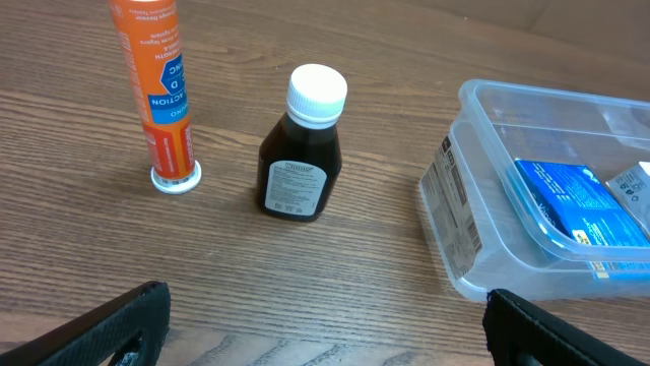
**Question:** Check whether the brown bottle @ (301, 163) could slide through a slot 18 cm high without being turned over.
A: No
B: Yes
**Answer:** B

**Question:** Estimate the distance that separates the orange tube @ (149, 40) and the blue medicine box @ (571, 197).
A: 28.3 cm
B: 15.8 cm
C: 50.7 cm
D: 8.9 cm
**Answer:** A

